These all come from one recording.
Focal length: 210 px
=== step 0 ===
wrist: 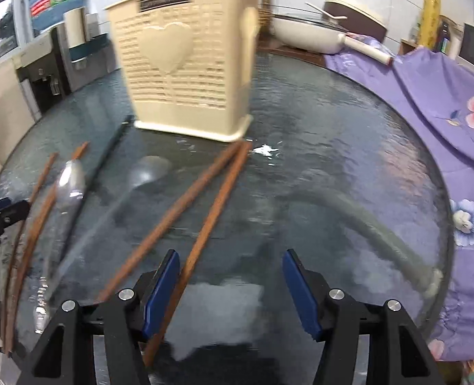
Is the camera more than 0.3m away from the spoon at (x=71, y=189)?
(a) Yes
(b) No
b
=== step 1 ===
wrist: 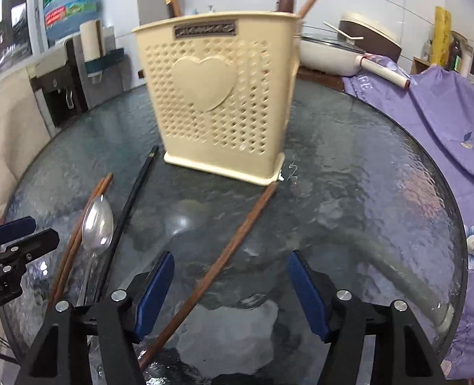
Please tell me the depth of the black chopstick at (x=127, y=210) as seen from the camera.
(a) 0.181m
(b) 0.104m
a
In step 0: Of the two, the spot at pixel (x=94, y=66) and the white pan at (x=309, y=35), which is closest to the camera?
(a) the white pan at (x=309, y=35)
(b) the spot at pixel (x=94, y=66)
a
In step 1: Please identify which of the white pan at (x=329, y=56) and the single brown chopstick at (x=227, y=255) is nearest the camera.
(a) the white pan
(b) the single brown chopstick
b
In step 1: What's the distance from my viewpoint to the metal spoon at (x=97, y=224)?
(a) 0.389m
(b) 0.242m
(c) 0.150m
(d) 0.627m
c
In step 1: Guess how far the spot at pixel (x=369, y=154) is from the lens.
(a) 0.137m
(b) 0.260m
b
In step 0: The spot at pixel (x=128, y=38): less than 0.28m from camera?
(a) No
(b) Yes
b
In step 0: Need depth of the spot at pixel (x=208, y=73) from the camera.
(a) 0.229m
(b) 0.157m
b
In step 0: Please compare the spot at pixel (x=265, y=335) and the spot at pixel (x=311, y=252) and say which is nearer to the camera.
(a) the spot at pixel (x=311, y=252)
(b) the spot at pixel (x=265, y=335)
b
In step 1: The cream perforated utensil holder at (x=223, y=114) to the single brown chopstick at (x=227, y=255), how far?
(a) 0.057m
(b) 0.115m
b
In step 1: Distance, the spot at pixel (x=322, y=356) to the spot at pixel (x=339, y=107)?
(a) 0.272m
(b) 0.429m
b
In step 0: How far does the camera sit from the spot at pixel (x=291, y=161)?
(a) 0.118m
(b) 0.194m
b
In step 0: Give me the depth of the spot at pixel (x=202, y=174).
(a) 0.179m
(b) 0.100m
a
